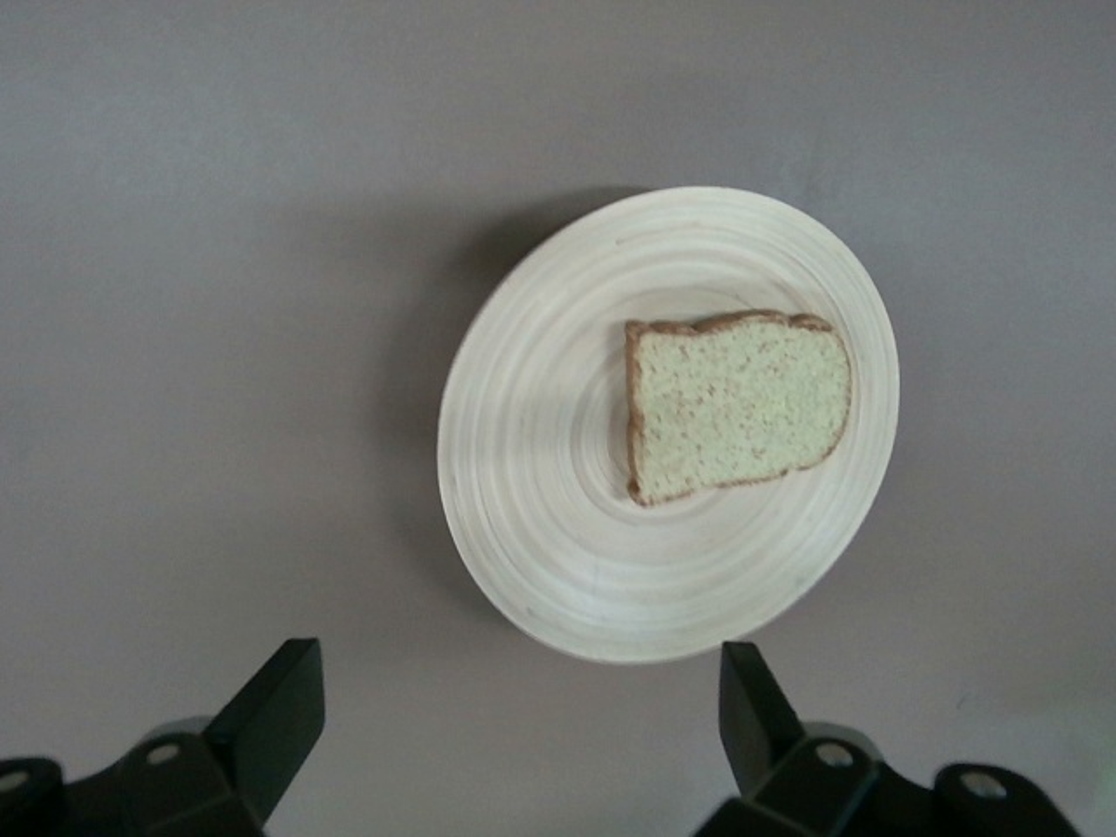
Query: Width of the bread greater than 9 centimeters? (Y/N)
Result: Y
Query: I need the width of the plate.
Result: 29.7 centimeters, roughly.
Query: Checking: how far is the plate from my camera right now?
Result: I'd estimate 45.1 centimeters.
